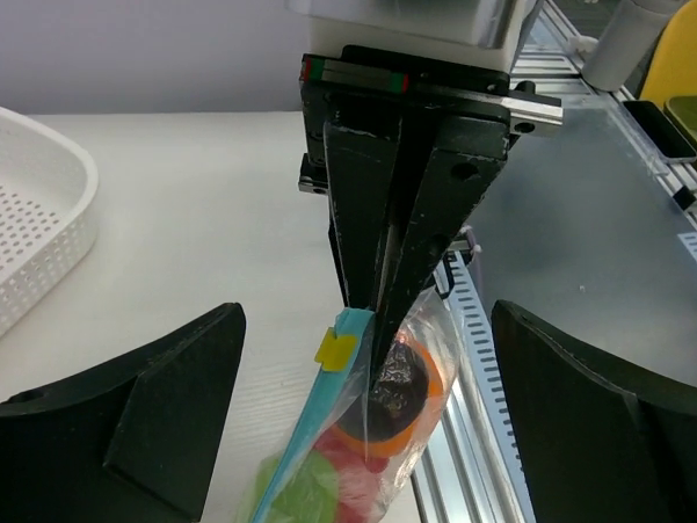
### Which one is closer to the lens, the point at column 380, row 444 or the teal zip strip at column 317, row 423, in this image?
teal zip strip

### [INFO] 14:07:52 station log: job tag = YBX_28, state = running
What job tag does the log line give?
The job tag is YBX_28.

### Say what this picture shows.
A close view of a black gripper at the top of a clear bag of colourful items, with a pale table and metal rails around it.

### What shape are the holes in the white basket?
Small and round

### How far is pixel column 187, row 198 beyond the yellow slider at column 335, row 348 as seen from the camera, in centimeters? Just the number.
38.7

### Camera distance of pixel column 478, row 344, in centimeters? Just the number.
49.5

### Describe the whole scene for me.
A black robot gripper is at the top edge of a clear plastic bag that has colourful items inside, above a pale work surface. Part of a white basket with holes is on the left, and metal rails and a grey panel are on the right. Two dark gripper fingers reach in from the sides of the view.

